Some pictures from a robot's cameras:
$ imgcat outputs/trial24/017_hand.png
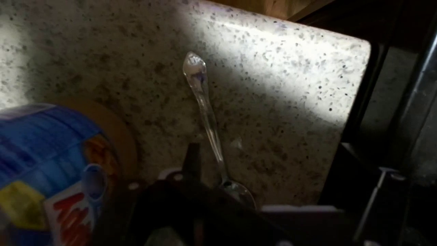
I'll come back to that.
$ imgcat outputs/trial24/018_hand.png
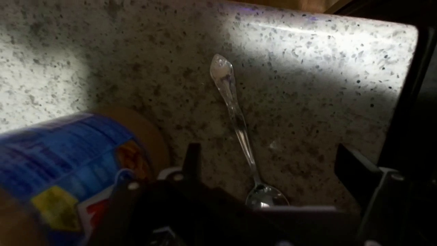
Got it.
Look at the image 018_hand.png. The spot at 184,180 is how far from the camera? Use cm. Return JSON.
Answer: {"answer_cm": 11.3}
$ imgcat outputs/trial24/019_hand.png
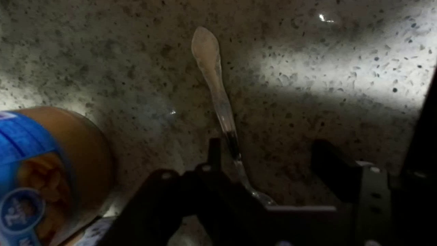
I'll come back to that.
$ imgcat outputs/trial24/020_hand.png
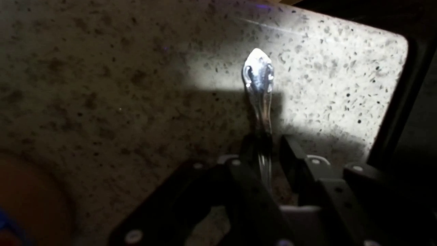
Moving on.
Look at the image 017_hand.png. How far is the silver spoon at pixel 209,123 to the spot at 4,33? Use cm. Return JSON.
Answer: {"answer_cm": 18.1}
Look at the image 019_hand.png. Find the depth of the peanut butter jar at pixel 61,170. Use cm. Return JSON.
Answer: {"answer_cm": 15.1}
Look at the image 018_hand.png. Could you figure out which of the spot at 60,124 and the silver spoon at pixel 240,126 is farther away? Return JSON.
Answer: {"answer": "silver spoon at pixel 240,126"}
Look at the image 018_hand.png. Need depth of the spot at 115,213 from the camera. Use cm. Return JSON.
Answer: {"answer_cm": 9.1}
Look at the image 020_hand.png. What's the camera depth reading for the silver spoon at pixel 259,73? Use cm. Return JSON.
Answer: {"answer_cm": 15.3}
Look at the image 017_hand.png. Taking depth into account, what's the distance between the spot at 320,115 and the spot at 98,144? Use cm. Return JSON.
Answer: {"answer_cm": 17.5}
